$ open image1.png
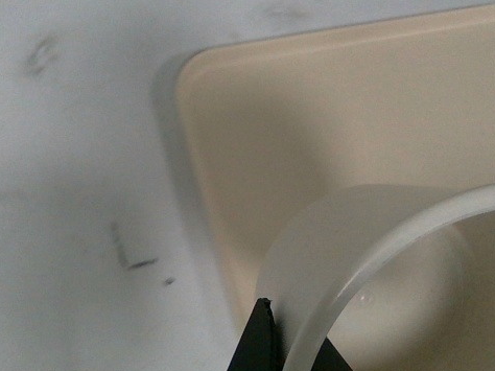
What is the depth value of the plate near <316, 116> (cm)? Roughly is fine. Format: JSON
{"answer_cm": 29}

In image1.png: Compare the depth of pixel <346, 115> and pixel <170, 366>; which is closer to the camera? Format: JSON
{"answer": "pixel <170, 366>"}

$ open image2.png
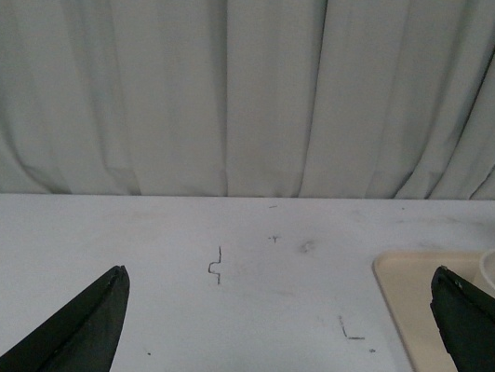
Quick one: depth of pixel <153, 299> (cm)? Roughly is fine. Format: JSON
{"answer_cm": 43}

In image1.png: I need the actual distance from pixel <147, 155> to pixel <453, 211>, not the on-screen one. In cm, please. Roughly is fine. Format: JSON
{"answer_cm": 22}

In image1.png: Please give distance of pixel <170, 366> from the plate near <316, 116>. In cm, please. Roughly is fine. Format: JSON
{"answer_cm": 19}

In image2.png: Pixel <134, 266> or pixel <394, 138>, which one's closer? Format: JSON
{"answer": "pixel <134, 266>"}

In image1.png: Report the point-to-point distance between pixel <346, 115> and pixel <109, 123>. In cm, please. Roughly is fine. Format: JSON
{"answer_cm": 16}

